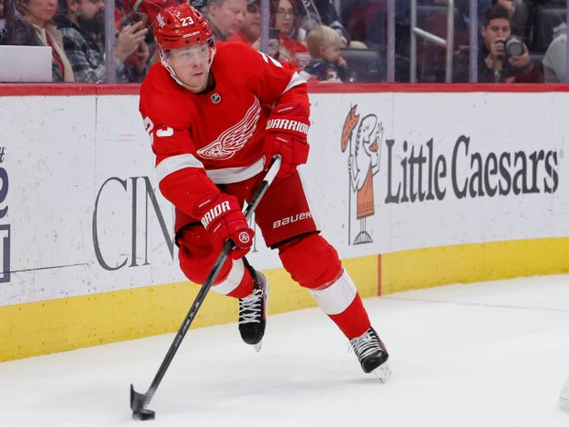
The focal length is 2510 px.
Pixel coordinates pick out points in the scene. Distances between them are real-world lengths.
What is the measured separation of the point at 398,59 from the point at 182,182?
194 inches

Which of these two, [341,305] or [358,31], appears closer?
[341,305]

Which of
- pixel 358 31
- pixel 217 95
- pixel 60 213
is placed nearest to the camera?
pixel 217 95

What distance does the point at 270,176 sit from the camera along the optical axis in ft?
24.1

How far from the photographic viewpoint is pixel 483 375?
305 inches

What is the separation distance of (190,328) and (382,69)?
8.24 feet

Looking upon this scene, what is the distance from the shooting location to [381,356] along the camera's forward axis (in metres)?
7.48

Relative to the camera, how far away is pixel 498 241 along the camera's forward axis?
12.2m

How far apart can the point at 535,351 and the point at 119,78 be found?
195cm

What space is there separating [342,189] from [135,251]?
6.10 ft

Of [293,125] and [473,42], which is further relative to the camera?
[473,42]

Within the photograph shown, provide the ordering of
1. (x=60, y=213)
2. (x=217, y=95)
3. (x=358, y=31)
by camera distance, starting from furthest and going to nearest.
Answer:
(x=358, y=31), (x=60, y=213), (x=217, y=95)

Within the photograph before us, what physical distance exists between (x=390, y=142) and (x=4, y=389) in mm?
4158

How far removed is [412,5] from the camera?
468 inches

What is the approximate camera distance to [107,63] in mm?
9299

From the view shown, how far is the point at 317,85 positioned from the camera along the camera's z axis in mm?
10584

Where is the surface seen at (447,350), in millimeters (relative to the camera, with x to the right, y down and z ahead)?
(557, 467, 8614)

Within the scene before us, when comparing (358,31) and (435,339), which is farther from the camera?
(358,31)

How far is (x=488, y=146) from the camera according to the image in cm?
1211

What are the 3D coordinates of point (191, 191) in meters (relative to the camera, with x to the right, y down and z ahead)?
(-0.26, -0.06, 6.93)

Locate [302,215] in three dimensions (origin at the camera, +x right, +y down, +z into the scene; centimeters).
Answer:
(6, 1, 768)

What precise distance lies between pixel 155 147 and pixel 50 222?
154cm

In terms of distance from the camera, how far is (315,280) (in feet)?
24.8
